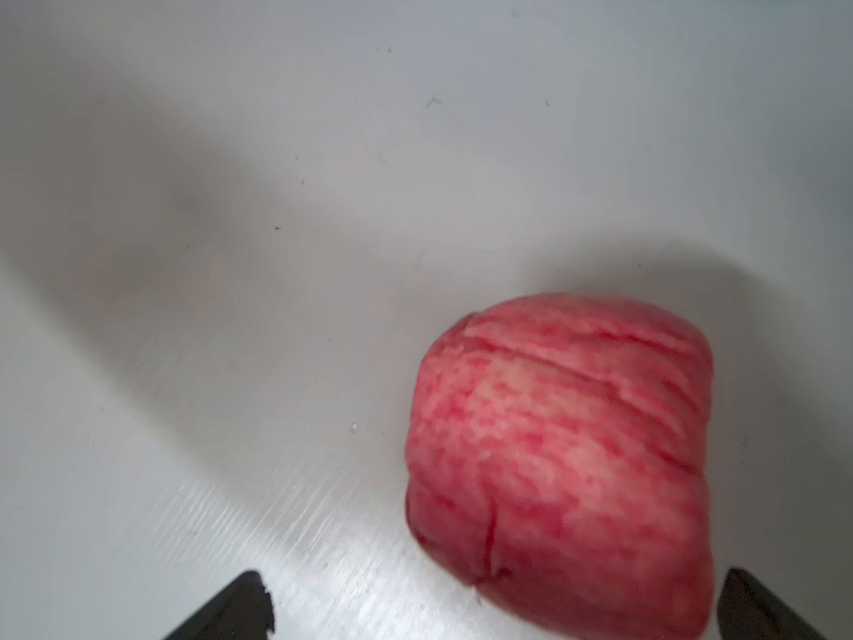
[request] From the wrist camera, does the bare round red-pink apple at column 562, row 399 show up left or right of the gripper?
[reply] right
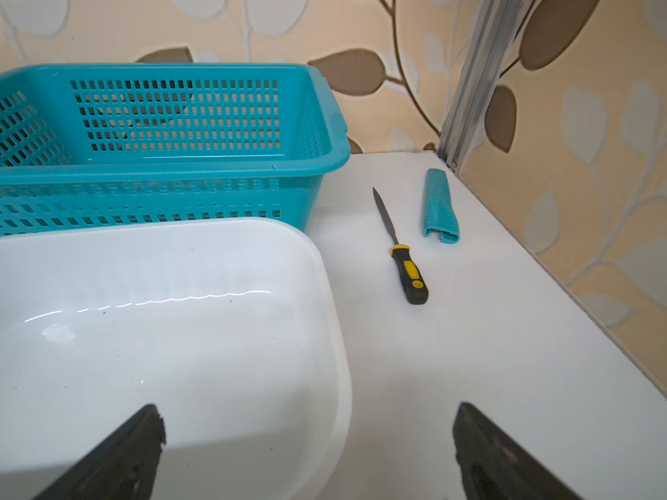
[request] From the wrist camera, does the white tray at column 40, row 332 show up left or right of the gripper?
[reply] left
